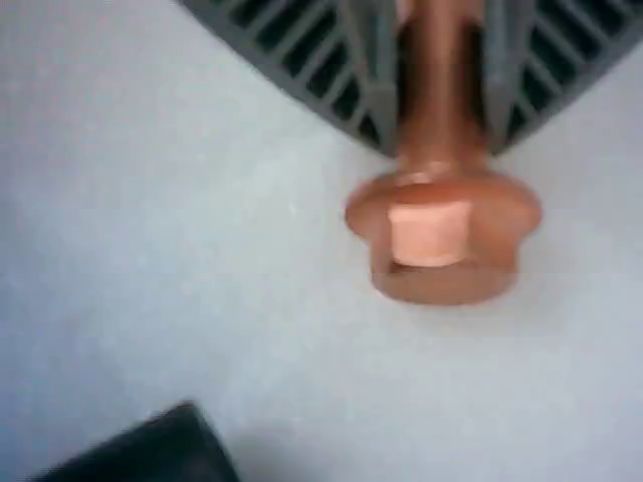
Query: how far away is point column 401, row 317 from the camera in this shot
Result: Roughly 0.131 m.
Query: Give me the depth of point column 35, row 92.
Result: Roughly 0.118 m.
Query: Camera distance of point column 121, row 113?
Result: Roughly 0.119 m.
